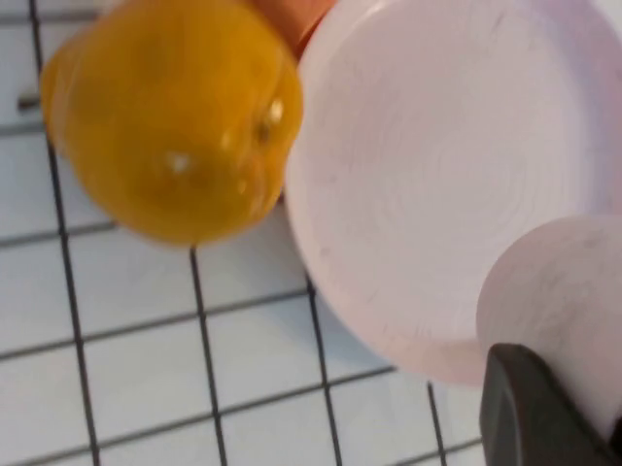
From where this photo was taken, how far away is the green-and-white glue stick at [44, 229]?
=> I don't see any green-and-white glue stick in this image.
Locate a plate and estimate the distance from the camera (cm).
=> [447, 164], 31cm
